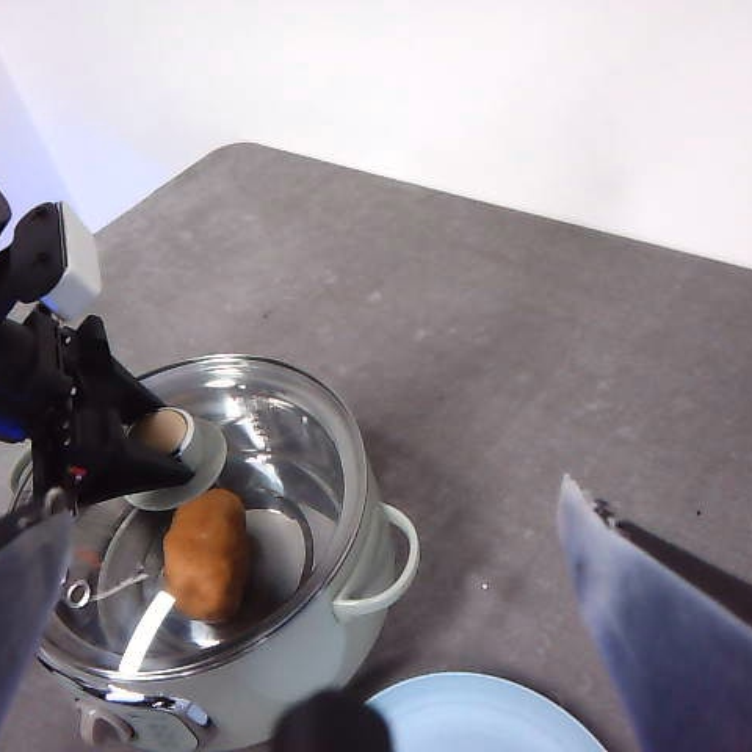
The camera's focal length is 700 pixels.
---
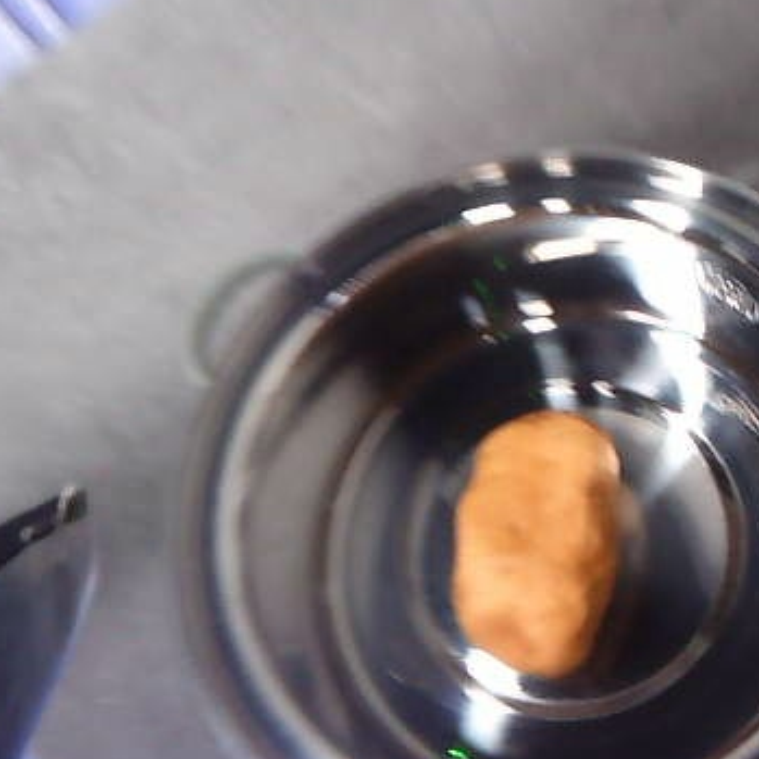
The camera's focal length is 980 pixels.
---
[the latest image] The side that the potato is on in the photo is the right.
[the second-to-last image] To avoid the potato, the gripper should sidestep right.
